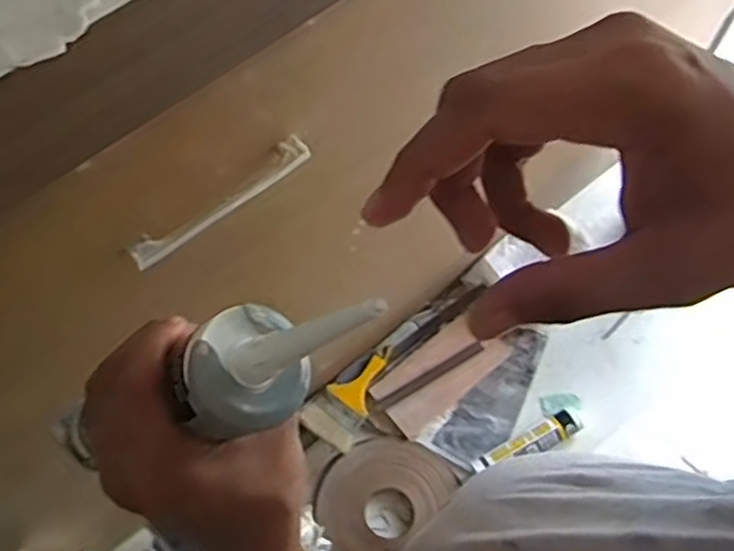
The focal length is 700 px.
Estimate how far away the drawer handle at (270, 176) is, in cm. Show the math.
Edges: (135, 262), (305, 144)
Actual span ≈ 18.9 cm
Span in the image = √((305 − 135)² + (262 − 144)²) = 207 px
Distance from the camera = focal length × actual span ÷ span in the image = 700 × 18.9 ÷ 207 = 63.9 cm
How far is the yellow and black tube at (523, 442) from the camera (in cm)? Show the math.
Edges: (474, 472), (575, 415)
Actual span ≈ 20.5 cm
Span in the image = √((575 − 474)² + (472 − 415)²) = 116 px
Distance from the camera = focal length × actual span ÷ span in the image = 700 × 20.5 ÷ 116 = 123.7 cm
